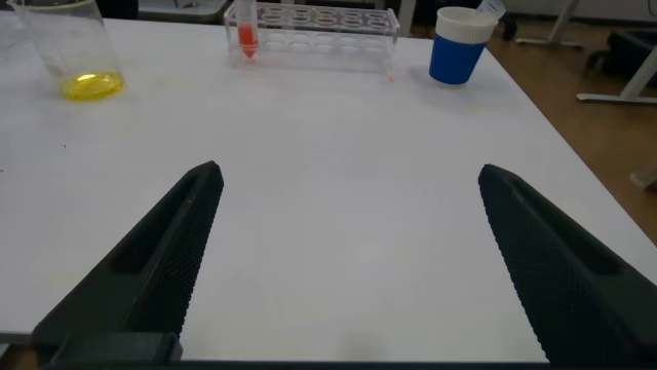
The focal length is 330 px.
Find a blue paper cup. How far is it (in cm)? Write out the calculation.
Position in the image: (466, 25)
Edges: (434, 43), (483, 50)
Span in pixels = sqrt((483 - 434)^2 + (50 - 43)^2) = 49 px
Real span ≈ 6.5 cm
Depth = focal length * real span / span in pixels = 330 * 6.5 / 49 = 43.8 cm
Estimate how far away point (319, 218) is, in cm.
30.0
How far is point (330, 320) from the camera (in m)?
0.234
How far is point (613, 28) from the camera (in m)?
3.183
